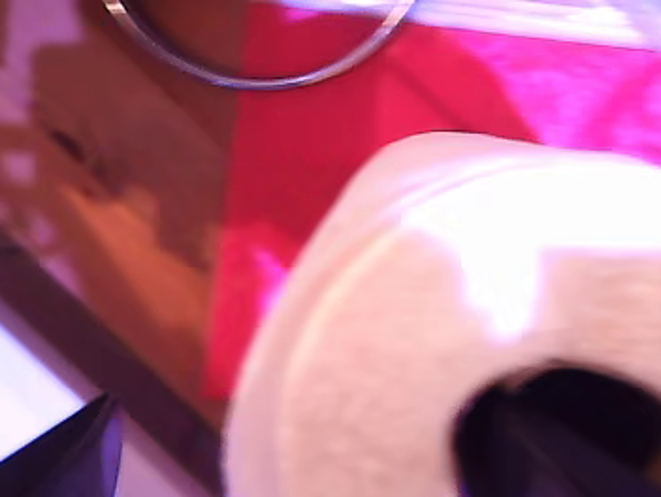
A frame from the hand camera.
please estimate depth for the surface at [648, 315]
Tell me briefly.
I'd estimate 11.3 cm.

Report the depth value at the surface at [31, 288]. Tell me briefly.
34.1 cm from the camera.

Please estimate how far the surface at [648, 315] lies from the surface at [445, 127]. Tell me briefly.
21.5 cm

How much distance separates the camera from the surface at [445, 127]? Tell me briefly.
About 32.1 cm.

Order the surface at [620, 256] and the surface at [155, 123] by distance to the camera: which is closest? Tell me briefly.
The surface at [620, 256] is in front.

Guess how far the surface at [582, 313] is from the lens. Tell me briefly.
Roughly 11.4 cm from the viewpoint.

How far back from the lens is the surface at [490, 430]? Tell me briefly.
Looks like 12.8 cm.

